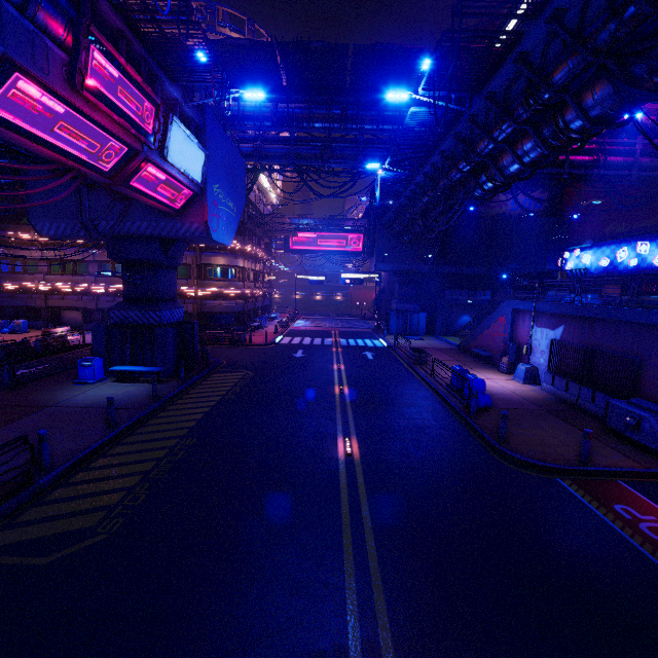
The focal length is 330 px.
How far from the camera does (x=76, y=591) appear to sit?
5598mm

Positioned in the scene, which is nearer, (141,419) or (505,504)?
(505,504)

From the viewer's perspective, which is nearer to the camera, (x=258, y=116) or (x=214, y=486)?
(x=214, y=486)

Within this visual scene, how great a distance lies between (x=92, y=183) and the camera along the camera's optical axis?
49.1ft

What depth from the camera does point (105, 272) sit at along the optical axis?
1495 cm

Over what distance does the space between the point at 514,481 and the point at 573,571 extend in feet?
9.93

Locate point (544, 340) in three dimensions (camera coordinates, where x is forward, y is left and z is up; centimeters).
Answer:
(1864, -1220, -67)

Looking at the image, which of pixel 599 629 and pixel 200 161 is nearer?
pixel 599 629

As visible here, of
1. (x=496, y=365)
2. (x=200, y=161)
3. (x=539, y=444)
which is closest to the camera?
(x=539, y=444)

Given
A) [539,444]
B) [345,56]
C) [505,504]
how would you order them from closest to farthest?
[505,504]
[539,444]
[345,56]

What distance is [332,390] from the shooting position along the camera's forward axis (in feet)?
56.1

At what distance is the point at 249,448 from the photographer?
10688mm

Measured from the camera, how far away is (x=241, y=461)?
9.92 m

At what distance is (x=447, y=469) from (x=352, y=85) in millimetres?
24595

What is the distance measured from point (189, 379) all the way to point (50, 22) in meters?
13.9

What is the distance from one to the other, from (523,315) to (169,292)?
21.6 m

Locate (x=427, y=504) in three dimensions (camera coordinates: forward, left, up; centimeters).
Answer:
(820, -245, -437)

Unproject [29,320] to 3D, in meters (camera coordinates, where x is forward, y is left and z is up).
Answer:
(33.28, 30.32, 0.88)

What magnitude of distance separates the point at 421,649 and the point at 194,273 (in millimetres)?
32300

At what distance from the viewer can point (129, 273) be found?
54.9 feet

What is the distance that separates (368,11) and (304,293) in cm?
6946

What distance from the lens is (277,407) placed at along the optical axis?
1438cm

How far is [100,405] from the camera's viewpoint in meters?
13.4
